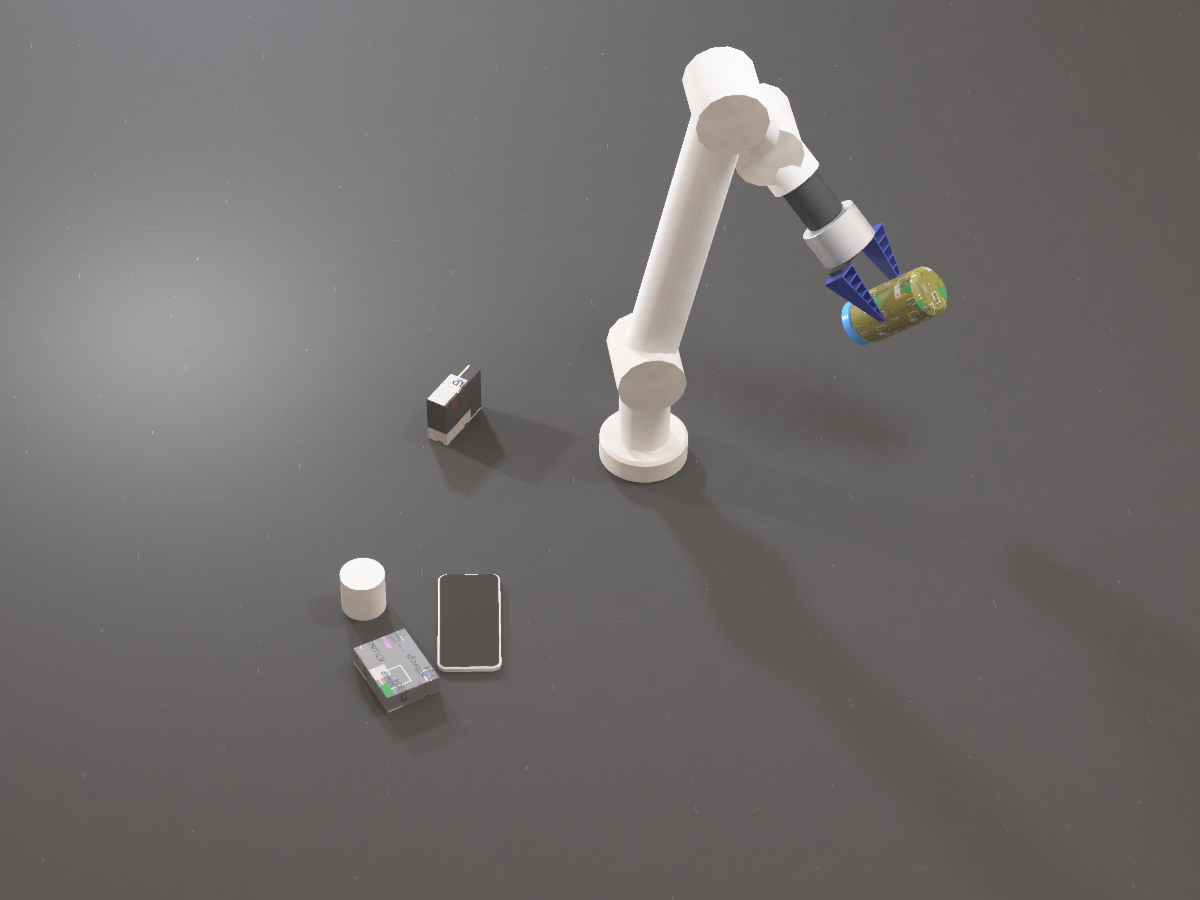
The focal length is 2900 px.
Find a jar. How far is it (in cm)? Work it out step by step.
Position in the image: (897, 306)
Endpoints: (845, 328), (943, 284)
Size in the image = sqrt((943 - 845)**2 + (328 - 284)**2) = 107 px
Actual size ~ 13.6 cm
Depth = focal length * actual size / size in the image = 2900 * 13.6 / 107 = 368.6 cm
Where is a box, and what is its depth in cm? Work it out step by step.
Position in the image: (454, 403)
Endpoints: (428, 431), (480, 374)
Size in the image = sqrt((480 - 428)**2 + (431 - 374)**2) = 77 px
Actual size ~ 9.9 cm
Depth = focal length * actual size / size in the image = 2900 * 9.9 / 77 = 372.9 cm
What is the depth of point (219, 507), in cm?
358.8
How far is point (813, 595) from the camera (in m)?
3.493
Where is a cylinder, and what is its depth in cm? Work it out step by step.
Position in the image: (363, 589)
Endpoints: (361, 558), (365, 619)
Size in the image = sqrt((365 - 361)**2 + (619 - 558)**2) = 61 px
Actual size ~ 7.2 cm
Depth = focal length * actual size / size in the image = 2900 * 7.2 / 61 = 342.3 cm
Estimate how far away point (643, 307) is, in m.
3.482
